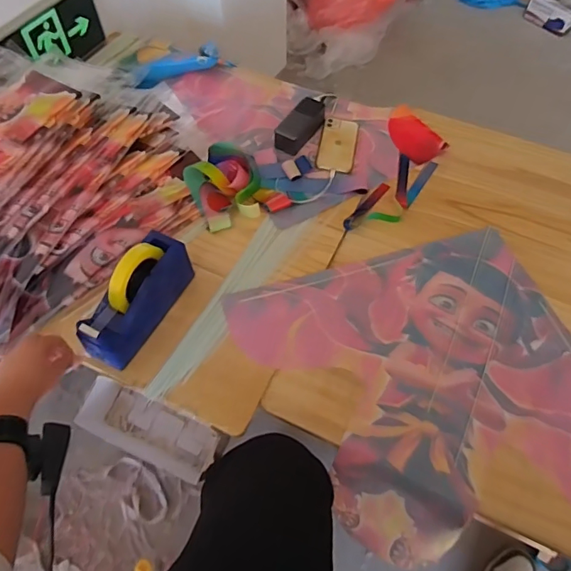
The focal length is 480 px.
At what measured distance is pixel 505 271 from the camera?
2.777ft

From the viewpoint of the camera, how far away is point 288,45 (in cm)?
198.1

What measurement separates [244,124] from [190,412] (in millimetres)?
636

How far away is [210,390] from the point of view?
729 mm

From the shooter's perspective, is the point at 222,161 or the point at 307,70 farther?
the point at 307,70

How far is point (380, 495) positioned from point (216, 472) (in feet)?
0.793

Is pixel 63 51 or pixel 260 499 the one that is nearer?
pixel 260 499

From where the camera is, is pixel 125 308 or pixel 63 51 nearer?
pixel 125 308

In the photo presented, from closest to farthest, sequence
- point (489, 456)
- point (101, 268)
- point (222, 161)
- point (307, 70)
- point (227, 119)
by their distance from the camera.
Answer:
point (489, 456) → point (101, 268) → point (222, 161) → point (227, 119) → point (307, 70)

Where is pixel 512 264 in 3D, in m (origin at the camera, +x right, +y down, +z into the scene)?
(0.408, -0.038, 0.851)

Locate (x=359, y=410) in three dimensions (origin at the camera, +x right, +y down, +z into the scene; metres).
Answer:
(0.112, 0.187, 0.721)

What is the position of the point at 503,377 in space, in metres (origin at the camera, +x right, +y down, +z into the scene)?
(0.345, 0.145, 0.755)

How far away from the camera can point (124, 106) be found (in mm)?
951

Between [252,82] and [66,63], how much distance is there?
0.399 metres

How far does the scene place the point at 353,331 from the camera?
2.610ft

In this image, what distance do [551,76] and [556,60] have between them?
70 mm

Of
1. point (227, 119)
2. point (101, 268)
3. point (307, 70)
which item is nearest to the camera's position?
point (101, 268)

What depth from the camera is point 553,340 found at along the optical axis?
0.779m

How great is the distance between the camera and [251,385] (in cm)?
73.6

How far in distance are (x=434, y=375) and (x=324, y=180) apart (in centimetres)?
43.3

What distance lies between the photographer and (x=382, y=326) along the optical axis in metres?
0.798

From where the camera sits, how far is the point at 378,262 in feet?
2.828

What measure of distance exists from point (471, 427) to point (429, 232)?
1.157ft
